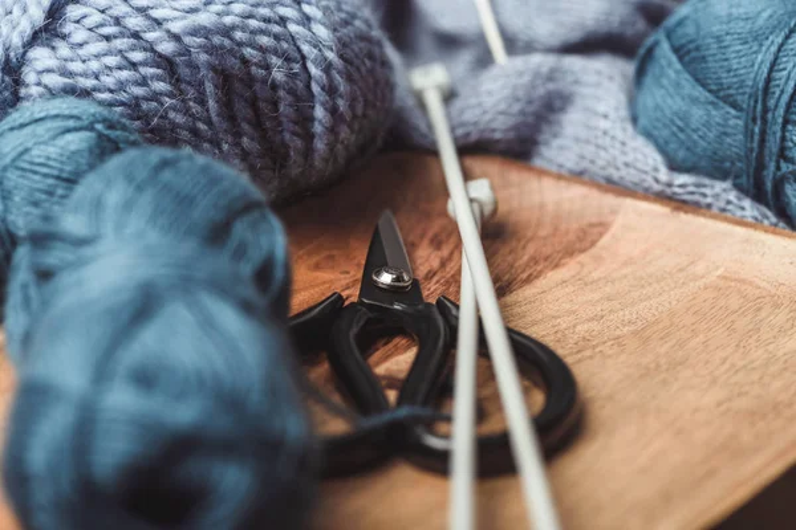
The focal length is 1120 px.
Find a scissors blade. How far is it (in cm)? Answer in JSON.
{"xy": [388, 265], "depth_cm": 33.0}
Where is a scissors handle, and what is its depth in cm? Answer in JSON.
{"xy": [544, 422], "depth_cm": 26.6}
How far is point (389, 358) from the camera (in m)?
0.306
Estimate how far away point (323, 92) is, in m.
0.347
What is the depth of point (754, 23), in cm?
36.9
